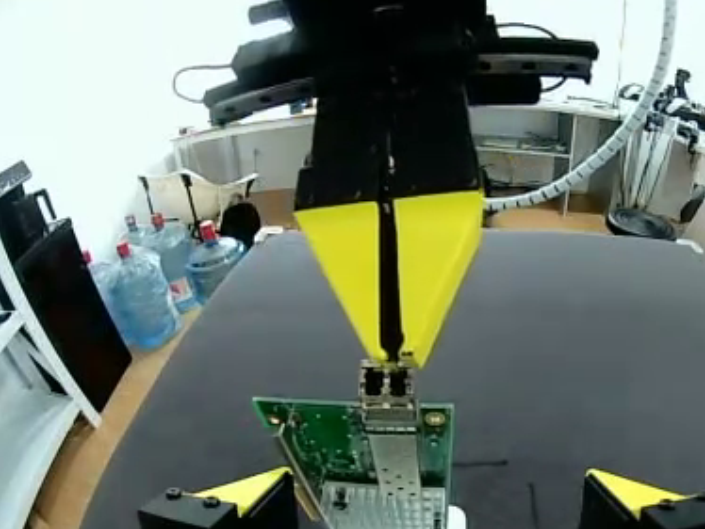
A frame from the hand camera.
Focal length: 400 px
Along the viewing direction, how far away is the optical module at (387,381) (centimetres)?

10.6

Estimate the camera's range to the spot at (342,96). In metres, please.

0.122

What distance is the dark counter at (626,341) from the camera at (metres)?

0.310

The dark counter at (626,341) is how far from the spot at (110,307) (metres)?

1.831

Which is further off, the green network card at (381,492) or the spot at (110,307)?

spot at (110,307)

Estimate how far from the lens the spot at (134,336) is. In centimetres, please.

161.0

